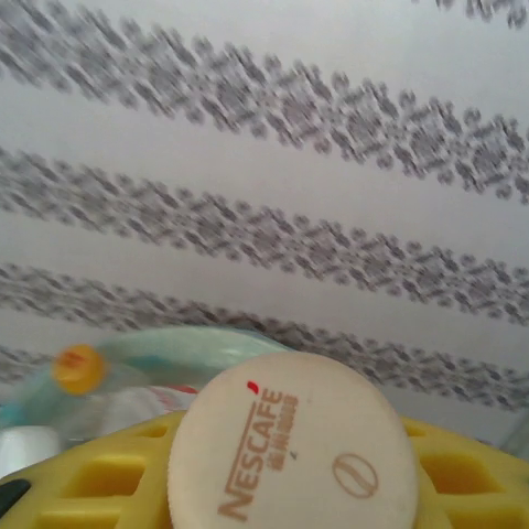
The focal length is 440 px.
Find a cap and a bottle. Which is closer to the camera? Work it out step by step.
Cap: at (290, 441), depth ≈ 5.6 cm
Bottle: at (88, 379), depth ≈ 28.2 cm
Depths: 5.6 < 28.2
Closer to the camera: cap
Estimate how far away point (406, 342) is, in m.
0.513
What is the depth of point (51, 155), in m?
0.413
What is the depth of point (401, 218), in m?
0.430
